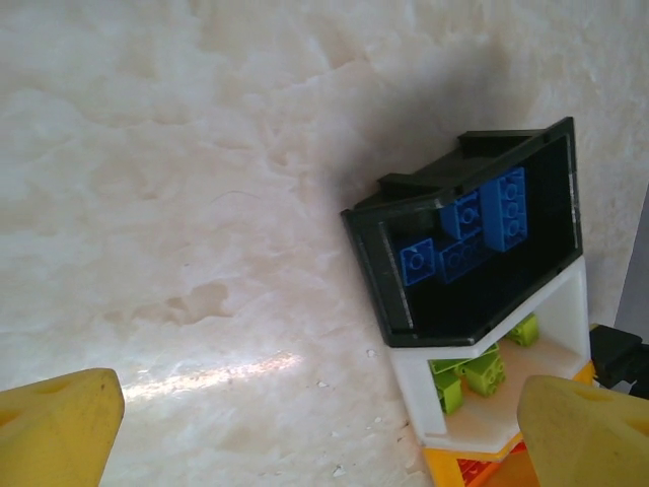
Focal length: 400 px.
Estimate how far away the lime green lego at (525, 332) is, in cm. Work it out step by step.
Actual span ~ 3.1 cm
Edges: (516, 342), (538, 320)
Span in pixels = sqrt((538 - 516)**2 + (342 - 320)**2) = 31 px
Distance = focal length * actual span / span in pixels = 400 * 3.1 / 31 = 40.0 cm
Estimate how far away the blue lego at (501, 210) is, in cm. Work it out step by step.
Actual span ~ 3.7 cm
Edges: (481, 211), (525, 209)
Span in pixels = sqrt((525 - 481)**2 + (211 - 209)**2) = 44 px
Distance = focal length * actual span / span in pixels = 400 * 3.7 / 44 = 33.6 cm
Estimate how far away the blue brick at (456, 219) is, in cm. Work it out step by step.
Actual span ~ 3.4 cm
Edges: (443, 226), (480, 208)
Span in pixels = sqrt((480 - 443)**2 + (226 - 208)**2) = 41 px
Distance = focal length * actual span / span in pixels = 400 * 3.4 / 41 = 33.2 cm
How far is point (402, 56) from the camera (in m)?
0.299
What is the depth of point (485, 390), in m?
0.367
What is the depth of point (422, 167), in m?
0.332
